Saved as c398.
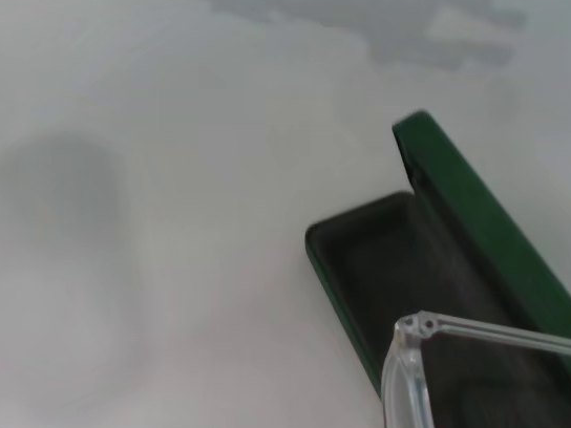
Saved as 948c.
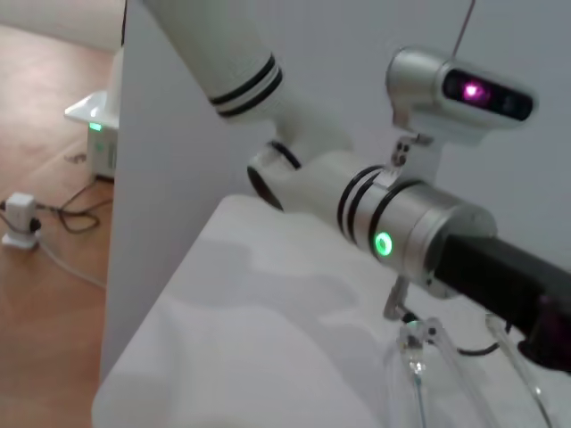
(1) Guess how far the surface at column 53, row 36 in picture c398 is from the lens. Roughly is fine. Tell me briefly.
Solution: 44 cm, roughly.
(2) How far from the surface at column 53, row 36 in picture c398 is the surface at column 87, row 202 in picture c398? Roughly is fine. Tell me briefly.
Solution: Close to 14 cm.
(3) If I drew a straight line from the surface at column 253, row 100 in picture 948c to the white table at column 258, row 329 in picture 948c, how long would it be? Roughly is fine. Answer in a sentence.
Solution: The distance is about 22 cm.
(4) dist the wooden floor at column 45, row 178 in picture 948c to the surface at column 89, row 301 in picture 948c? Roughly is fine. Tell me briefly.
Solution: Best guess: 64 cm.
